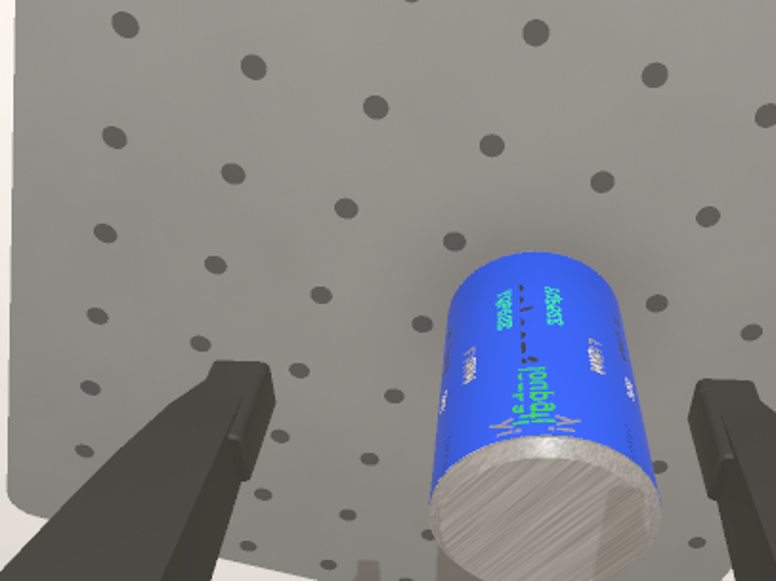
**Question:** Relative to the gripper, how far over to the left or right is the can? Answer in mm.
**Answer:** Close to 16 millimeters to the right.

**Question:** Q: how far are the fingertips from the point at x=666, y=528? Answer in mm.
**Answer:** Looks like 305 millimeters.

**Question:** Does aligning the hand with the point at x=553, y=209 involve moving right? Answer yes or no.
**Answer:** Yes.

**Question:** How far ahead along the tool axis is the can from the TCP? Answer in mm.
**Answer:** I'd say 53 millimeters.

